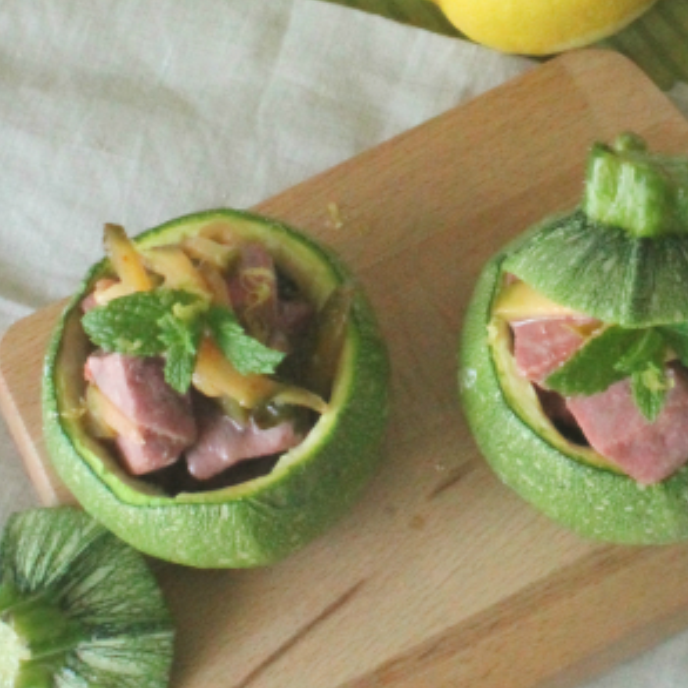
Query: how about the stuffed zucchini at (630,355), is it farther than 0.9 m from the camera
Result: No.
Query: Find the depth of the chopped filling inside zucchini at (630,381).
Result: It's about 43.6 cm away.
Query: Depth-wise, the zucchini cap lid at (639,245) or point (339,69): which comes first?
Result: I'd say the zucchini cap lid at (639,245).
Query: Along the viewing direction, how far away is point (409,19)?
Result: I'd say 54.8 cm.
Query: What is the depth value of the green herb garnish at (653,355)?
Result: 43.0 cm from the camera.
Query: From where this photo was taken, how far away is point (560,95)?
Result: The camera is 51.7 cm from point (560,95).
